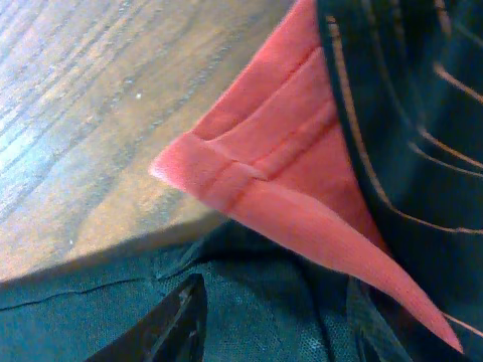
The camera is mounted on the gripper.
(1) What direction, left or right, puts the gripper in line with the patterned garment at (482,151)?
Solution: right
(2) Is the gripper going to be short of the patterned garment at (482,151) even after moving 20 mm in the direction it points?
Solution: no
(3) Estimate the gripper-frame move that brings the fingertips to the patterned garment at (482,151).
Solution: right by 53 mm; up by 43 mm; forward by 8 mm
